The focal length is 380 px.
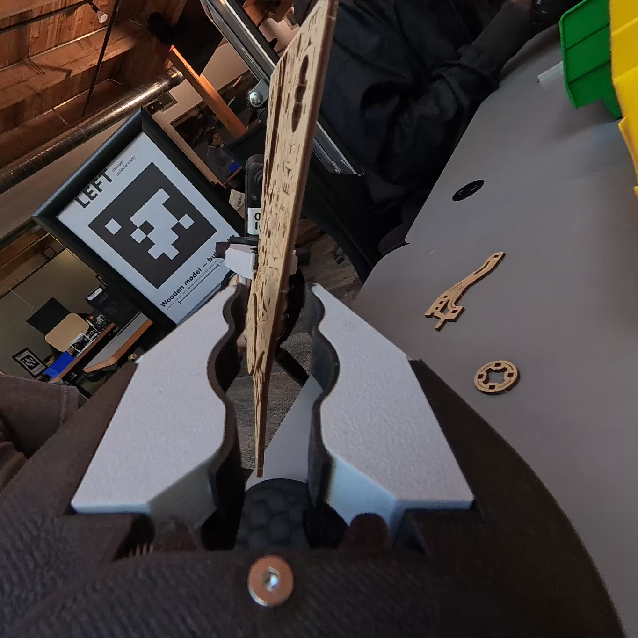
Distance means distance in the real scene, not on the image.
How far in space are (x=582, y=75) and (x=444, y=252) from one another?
6.89 inches

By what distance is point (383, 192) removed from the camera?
0.876 metres

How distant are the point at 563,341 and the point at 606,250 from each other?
0.234 ft

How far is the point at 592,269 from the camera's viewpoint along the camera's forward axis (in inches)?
9.19

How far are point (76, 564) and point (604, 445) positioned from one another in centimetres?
18.3

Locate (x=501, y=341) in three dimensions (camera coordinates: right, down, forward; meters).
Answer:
(0.105, 0.012, 0.235)

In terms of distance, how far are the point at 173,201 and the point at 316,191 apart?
9.76 inches

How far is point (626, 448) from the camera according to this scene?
0.514 feet

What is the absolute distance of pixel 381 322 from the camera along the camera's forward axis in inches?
13.30

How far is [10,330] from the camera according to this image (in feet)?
14.806

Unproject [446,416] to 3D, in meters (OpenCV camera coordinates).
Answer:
(0.026, 0.020, 0.083)

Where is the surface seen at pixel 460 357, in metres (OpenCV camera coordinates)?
(0.085, 0.023, 0.247)

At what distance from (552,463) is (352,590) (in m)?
0.150

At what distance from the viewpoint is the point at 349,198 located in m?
0.945

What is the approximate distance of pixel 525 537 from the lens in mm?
63

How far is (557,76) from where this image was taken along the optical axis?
0.532 m

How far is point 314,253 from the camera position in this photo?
3399mm

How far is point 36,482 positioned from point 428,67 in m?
0.842
